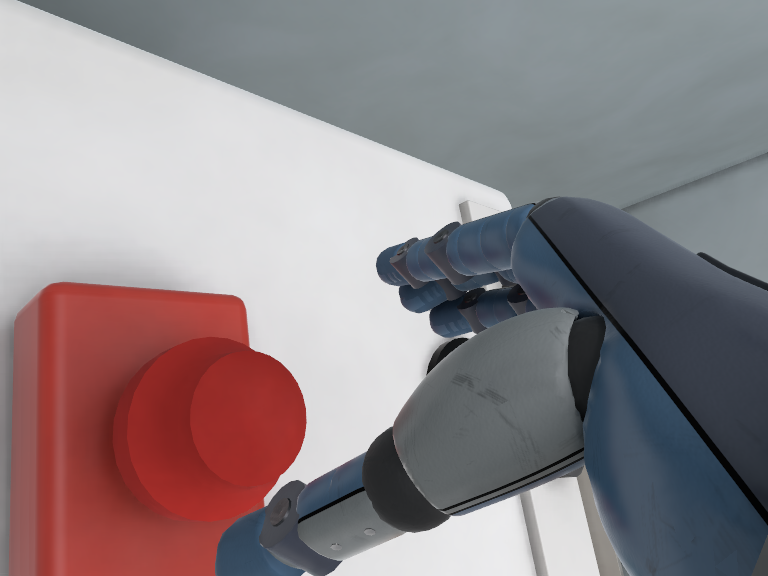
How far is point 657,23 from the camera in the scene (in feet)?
3.696

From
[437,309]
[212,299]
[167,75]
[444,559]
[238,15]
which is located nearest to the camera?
[437,309]

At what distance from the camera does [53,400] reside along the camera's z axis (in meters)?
0.192

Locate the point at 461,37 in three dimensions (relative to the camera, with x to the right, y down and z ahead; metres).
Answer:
(0.156, -0.504, 1.073)

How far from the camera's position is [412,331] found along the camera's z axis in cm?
42.6

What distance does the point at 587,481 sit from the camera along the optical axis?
87.00 inches

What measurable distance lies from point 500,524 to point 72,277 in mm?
361

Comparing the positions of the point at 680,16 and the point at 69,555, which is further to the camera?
the point at 680,16

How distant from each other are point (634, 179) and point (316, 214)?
1.857 metres

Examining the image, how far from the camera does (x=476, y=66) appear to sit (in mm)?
1170

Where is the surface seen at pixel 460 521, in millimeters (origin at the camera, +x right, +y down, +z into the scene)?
(57, 175, 401)

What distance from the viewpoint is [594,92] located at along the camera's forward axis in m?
1.344

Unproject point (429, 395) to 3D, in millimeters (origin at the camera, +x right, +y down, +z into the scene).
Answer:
(7, 18, 87)

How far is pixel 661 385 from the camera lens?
6.3 cm

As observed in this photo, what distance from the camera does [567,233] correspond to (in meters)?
0.100

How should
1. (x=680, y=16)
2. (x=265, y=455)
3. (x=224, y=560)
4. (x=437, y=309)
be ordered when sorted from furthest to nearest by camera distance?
(x=680, y=16), (x=437, y=309), (x=265, y=455), (x=224, y=560)

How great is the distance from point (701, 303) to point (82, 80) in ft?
1.053

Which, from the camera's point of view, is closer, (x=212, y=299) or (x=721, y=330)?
(x=721, y=330)

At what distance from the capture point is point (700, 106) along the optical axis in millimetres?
1498

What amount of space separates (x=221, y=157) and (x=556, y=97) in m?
1.200

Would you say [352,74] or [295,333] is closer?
[295,333]

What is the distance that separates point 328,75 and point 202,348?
41.08 inches

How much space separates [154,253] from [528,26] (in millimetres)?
1022
